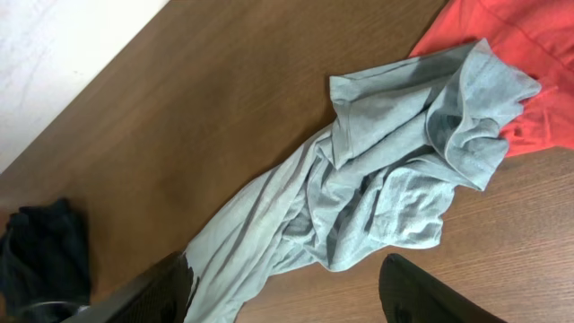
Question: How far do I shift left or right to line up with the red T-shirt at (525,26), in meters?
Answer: Right: 0.210m

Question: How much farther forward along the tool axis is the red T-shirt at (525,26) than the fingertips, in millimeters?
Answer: 210mm

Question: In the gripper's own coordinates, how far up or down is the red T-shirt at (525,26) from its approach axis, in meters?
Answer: Up: 0.073m

